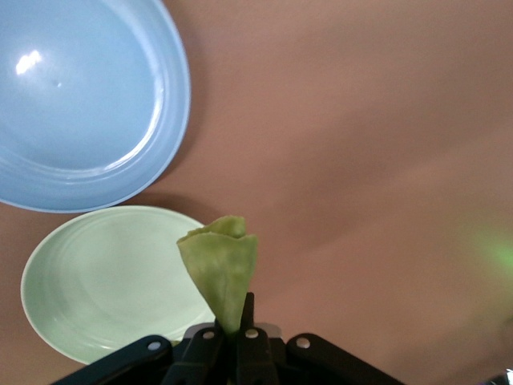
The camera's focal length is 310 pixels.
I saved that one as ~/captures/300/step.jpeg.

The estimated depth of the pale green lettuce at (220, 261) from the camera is 13 cm.
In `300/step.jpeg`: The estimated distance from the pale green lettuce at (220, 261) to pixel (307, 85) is 20 cm.
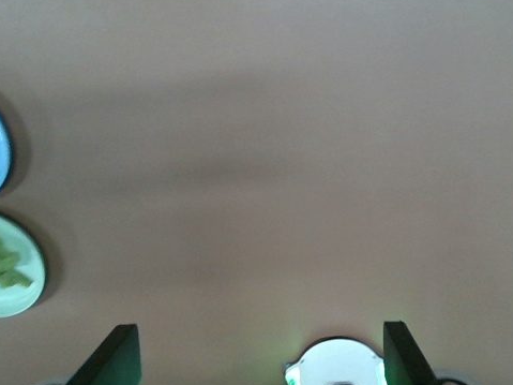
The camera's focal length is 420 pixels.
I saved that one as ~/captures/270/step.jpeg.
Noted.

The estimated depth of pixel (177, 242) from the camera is 66 cm.
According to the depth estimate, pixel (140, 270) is 69 cm from the camera.
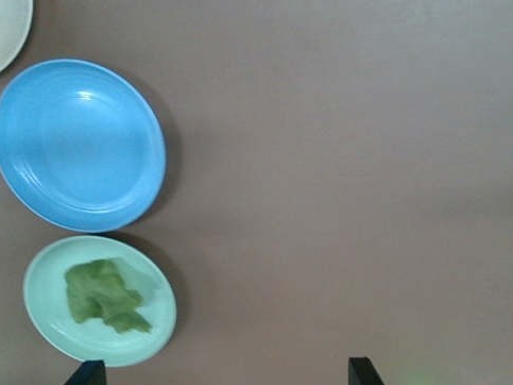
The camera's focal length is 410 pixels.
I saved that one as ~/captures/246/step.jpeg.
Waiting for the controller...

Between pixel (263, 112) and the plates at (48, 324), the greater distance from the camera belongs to the plates at (48, 324).
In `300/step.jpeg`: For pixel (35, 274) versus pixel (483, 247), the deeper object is pixel (483, 247).
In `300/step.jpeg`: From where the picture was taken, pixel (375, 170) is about 32 cm away.
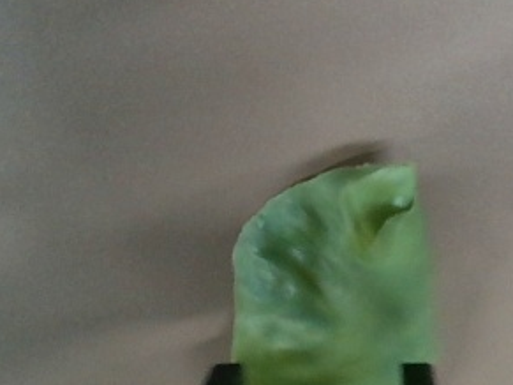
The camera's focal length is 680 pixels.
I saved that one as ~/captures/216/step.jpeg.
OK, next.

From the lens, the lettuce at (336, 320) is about 16 cm away.
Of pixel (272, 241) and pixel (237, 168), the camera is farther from pixel (237, 168).
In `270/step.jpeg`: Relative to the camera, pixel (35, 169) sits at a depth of 63 cm.
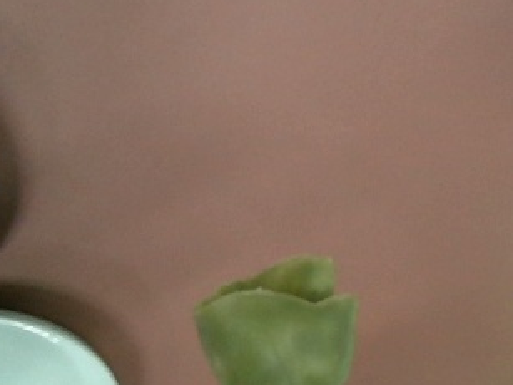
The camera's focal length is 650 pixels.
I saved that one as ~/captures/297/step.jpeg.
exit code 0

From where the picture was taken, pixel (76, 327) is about 49 cm away.
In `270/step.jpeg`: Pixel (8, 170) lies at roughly 62 cm from the camera.
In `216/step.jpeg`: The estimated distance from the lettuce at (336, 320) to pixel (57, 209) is 9 cm.
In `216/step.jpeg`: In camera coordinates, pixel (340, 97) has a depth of 19 cm.
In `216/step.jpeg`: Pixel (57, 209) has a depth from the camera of 21 cm.
